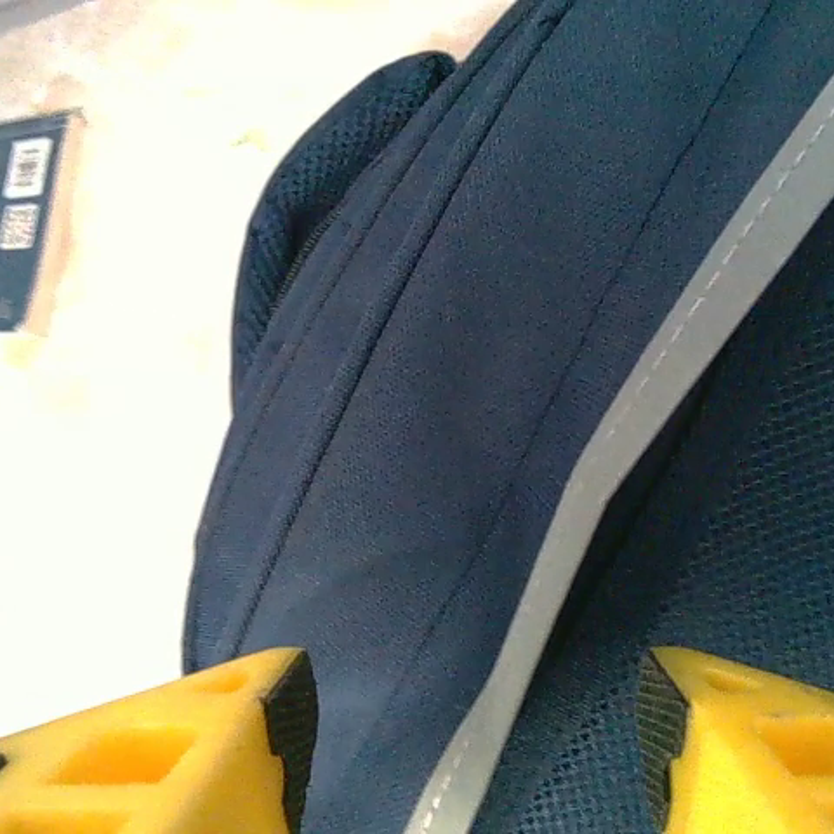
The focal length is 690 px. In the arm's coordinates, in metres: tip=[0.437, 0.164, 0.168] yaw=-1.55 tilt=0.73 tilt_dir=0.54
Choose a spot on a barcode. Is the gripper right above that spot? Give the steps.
Barcode: at (25, 167)
Going straight down, the gripper lands at: (562, 642)
Error right in the image: about -0.334 m
Error up in the image: about 0.227 m
Image right, in the arm's axes = (cos(yaw), sin(yaw)) = (cos(-1.55), sin(-1.55)) = (0.021, -1.000)
Image up, in the arm's axes = (-sin(yaw), cos(yaw)) = (1.000, 0.021)
Move = error right * image right + error up * image up = -0.334 * (0.021, -1.000) + 0.227 * (1.000, 0.021) = (0.220, 0.339) m
Goal = tip + move = (0.437, 0.164) + (0.220, 0.339) = (0.657, 0.503) m
Length of the move = sqrt(0.220^2 + 0.339^2) = 0.404 m
Lined up (within 0.02 m)? 0.404 >= 0.02, so no
